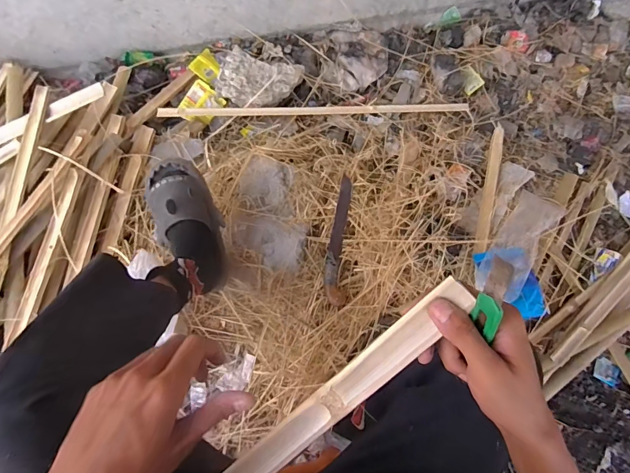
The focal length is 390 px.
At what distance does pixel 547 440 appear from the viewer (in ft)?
0.959

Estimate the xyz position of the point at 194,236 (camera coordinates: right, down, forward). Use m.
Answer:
(-0.242, 0.001, 0.802)

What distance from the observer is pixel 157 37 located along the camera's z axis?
1153 millimetres

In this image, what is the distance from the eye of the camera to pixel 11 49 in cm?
109.8

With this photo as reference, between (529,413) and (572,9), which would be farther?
(572,9)

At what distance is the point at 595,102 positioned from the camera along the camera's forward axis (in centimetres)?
118.0

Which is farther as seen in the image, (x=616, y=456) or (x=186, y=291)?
(x=616, y=456)

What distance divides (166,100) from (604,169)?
1261 millimetres

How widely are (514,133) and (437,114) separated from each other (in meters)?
0.234

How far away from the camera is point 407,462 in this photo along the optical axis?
0.461 meters

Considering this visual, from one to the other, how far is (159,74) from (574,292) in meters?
1.282

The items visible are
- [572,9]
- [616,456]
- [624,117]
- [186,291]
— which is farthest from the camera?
[572,9]

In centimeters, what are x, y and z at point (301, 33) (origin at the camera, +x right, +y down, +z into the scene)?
(-3.8, -63.1, 122.7)

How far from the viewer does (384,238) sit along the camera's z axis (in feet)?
2.932

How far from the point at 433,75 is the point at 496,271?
67.9 cm

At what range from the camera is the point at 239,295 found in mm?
902

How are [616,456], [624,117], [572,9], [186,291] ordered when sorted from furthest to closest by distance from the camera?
[572,9], [624,117], [616,456], [186,291]

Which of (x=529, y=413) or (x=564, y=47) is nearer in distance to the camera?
(x=529, y=413)

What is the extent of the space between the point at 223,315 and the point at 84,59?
85.7 cm

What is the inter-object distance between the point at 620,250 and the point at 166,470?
3.747 ft

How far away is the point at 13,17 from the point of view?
3.348ft

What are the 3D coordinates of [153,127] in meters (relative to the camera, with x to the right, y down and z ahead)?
(-0.449, -0.303, 1.121)

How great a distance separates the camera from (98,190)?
3.223 ft
